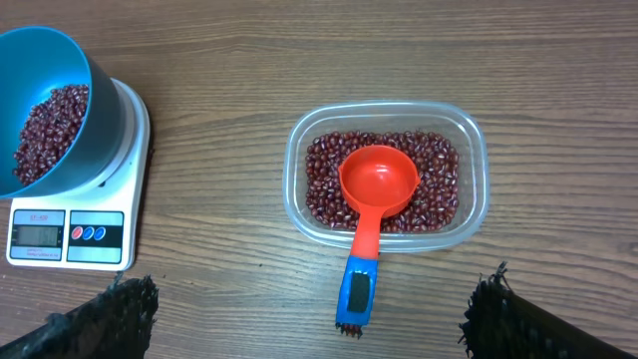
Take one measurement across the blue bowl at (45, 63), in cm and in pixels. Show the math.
Actual span ≈ 15.1 cm
Edge pixels: (62, 33), (62, 191)
Span in pixels = 191 - 33 = 158 px
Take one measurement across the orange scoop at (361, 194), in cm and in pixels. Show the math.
Actual span ≈ 5.4 cm
Edge pixels: (340, 183), (395, 213)
Span in pixels = sqrt((395 - 340)^2 + (213 - 183)^2) = 63 px
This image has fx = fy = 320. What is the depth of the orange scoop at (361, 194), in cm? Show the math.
Distance from the camera = focal length * actual span / span in pixels = 320 * 5.4 / 63 = 27.4 cm
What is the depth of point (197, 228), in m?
0.35
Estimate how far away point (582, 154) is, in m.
0.31
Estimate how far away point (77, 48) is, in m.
0.29
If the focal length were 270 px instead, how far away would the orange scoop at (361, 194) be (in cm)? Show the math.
Distance from the camera = focal length * actual span / span in pixels = 270 * 5.4 / 63 = 23.1 cm
